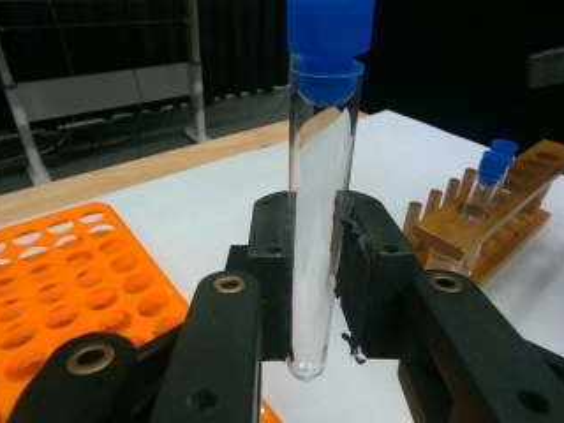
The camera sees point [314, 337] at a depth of 9 cm.
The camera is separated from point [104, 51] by 184 cm.
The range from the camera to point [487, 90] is 97 cm.
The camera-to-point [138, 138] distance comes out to 196 cm.
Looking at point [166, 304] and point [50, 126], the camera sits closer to point [166, 304].
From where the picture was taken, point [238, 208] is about 40 cm away.
